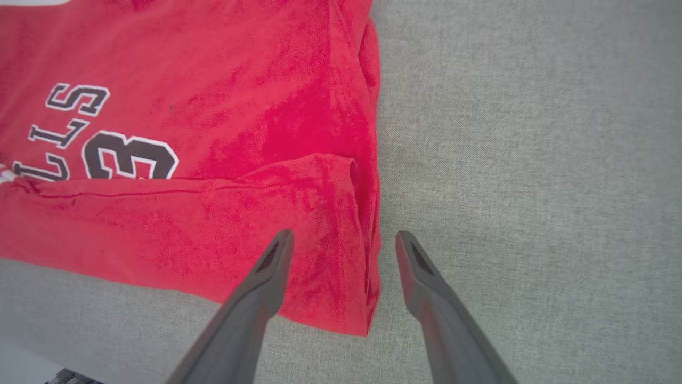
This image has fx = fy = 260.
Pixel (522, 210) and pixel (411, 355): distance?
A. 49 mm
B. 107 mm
B. 107 mm

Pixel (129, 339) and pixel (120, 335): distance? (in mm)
9 mm

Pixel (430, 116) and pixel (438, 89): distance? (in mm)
18 mm

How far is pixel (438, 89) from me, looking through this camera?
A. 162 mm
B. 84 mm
A. 162 mm

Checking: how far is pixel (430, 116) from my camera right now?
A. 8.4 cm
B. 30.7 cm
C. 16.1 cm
C. 16.1 cm

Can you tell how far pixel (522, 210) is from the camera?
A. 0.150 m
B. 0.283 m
A. 0.150 m

